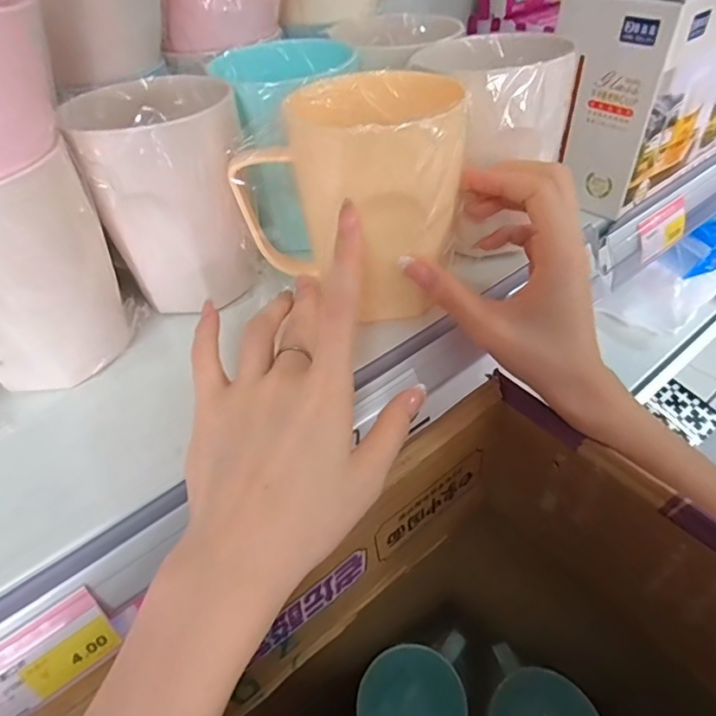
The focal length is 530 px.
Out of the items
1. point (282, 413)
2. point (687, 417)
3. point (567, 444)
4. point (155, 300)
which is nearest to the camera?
point (282, 413)

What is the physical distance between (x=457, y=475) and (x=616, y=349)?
682 millimetres

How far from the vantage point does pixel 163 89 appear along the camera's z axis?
31.9 cm

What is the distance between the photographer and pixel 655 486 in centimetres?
26.8

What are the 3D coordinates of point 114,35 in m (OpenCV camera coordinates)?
(-0.143, -0.190, 0.310)

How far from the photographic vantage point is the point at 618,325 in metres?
0.90

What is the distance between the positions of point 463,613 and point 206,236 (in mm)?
457

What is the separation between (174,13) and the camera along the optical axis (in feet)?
1.14

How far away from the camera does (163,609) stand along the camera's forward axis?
182mm

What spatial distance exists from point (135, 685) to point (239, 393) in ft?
0.36

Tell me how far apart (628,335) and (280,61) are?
0.75 metres

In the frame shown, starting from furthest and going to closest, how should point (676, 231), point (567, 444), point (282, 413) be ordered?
point (676, 231), point (567, 444), point (282, 413)

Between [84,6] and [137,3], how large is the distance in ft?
0.11

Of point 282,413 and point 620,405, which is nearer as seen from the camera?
point 282,413

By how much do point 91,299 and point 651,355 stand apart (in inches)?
33.82

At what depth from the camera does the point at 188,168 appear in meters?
0.28

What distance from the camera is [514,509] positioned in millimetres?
362

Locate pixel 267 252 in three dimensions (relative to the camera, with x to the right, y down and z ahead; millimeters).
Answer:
(-54, -63, 314)

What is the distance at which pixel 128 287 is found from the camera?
0.32 meters

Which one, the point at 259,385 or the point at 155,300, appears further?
the point at 155,300

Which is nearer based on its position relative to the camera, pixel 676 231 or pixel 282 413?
pixel 282 413

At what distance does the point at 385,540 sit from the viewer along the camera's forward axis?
31.3cm

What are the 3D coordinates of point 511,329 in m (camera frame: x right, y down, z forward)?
(0.078, -0.014, 0.268)
